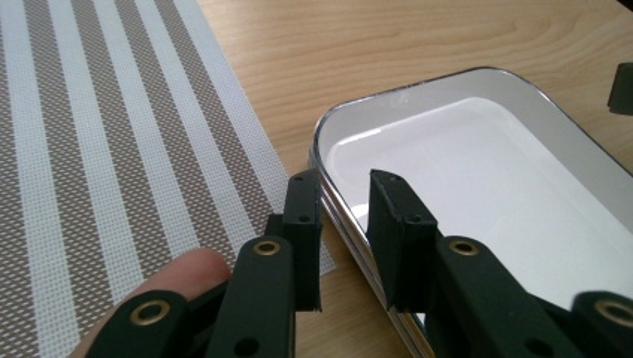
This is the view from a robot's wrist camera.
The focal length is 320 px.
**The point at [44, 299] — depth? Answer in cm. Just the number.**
11.0

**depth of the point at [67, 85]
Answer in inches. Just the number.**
6.2

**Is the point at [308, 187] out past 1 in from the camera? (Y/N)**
Y

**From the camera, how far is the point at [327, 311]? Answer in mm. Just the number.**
128

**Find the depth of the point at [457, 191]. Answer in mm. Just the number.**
169

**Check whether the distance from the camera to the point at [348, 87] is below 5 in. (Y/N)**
N

